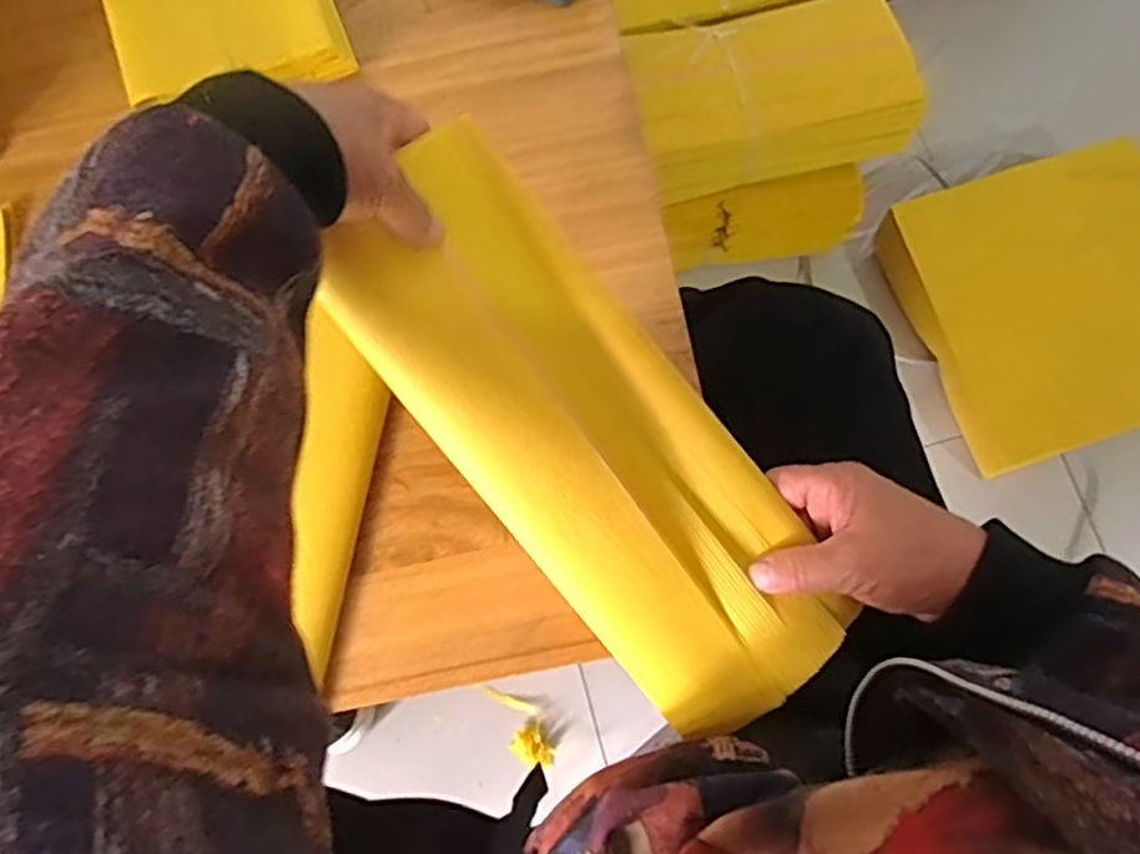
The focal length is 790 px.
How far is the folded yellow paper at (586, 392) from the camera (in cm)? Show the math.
Endpoints: (400, 163), (822, 667)
Real size ≈ 32.0 cm
Apparent size = √((822 - 400)² + (667 - 163)²) = 657 px
Distance = focal length · real size / apparent size = 790 · 32.0 / 657 = 38.5 cm
